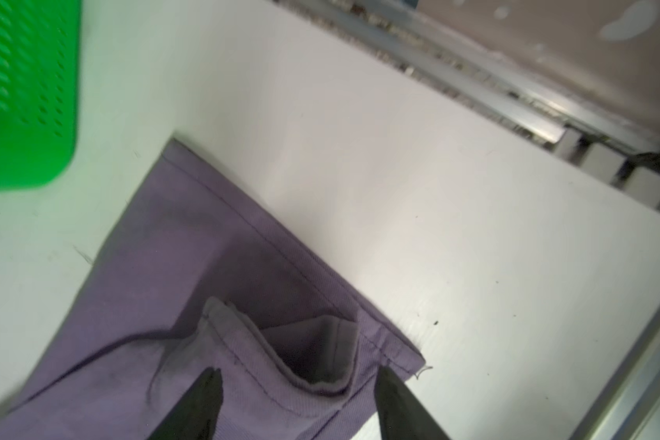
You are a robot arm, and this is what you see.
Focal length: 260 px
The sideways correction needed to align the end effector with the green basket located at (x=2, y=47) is 0.163 m to the left.
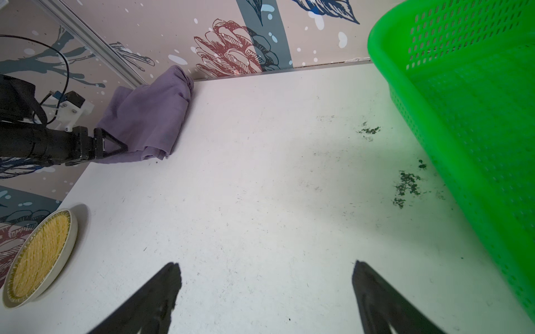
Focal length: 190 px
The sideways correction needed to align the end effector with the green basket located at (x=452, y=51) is 0.263 m to the right.
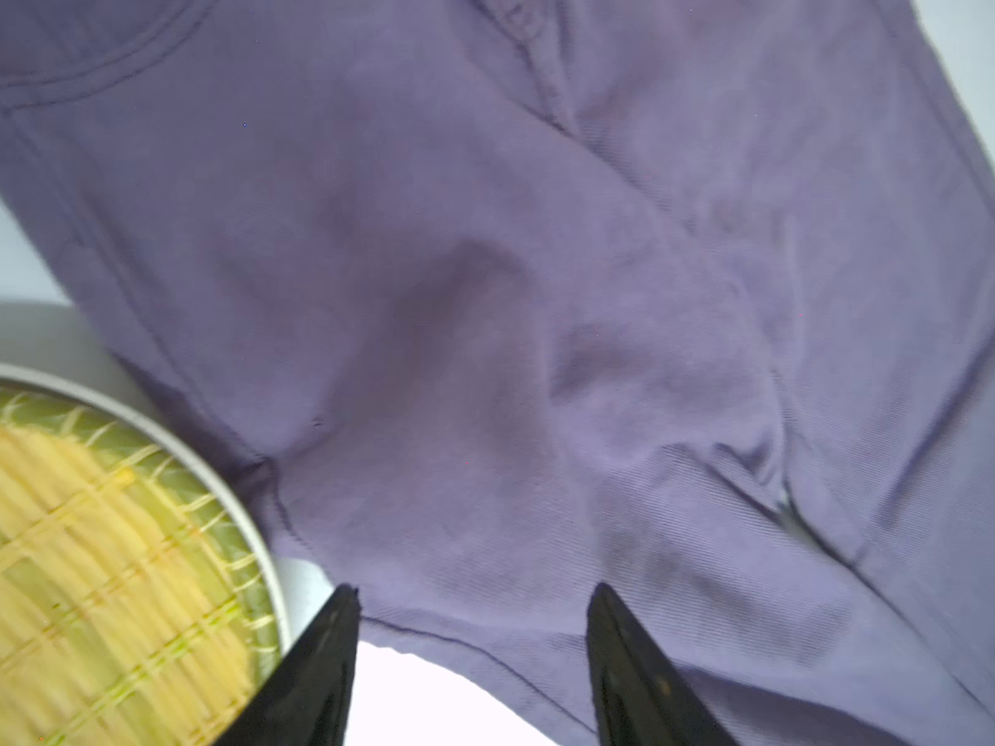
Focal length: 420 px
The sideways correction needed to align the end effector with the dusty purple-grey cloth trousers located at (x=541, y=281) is 0.032 m to the right.
